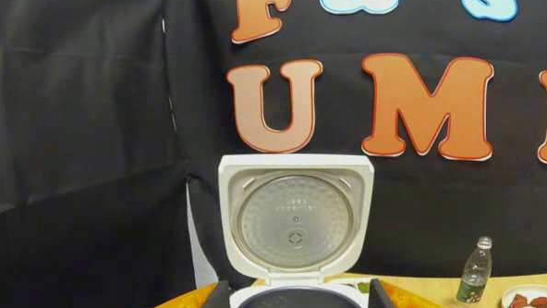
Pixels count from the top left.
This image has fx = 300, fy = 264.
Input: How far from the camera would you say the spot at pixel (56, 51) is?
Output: roughly 0.600 m
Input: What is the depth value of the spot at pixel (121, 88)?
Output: roughly 0.830 m
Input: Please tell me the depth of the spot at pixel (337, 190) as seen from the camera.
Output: roughly 0.462 m
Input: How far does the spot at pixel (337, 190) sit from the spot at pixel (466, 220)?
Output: roughly 0.516 m
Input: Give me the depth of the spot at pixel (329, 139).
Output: roughly 0.856 m
